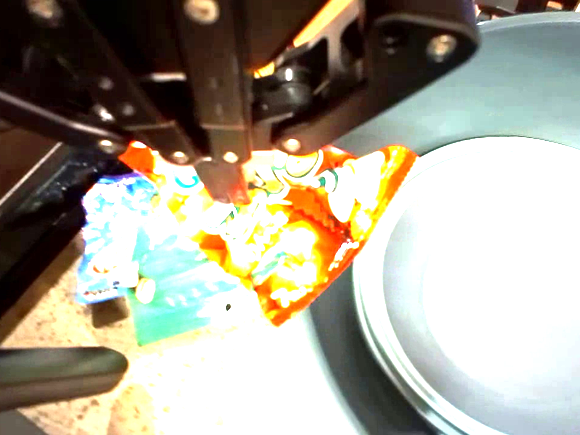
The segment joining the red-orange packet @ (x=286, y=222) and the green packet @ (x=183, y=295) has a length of 19.7 centimeters.
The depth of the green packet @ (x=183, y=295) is 33.7 centimeters.
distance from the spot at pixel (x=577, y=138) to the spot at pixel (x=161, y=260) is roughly 31.4 centimeters
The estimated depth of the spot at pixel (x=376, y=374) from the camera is 24.6 centimeters.
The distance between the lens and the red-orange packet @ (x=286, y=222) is 16.6 centimeters.
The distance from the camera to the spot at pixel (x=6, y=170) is 36.9 centimeters.
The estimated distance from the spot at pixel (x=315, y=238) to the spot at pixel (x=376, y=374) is 11.9 centimeters.
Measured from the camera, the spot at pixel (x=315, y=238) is 16.6 centimeters away.
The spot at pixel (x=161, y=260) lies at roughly 33.8 centimeters from the camera.
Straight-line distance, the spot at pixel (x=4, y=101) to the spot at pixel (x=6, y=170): 31.1 centimeters.
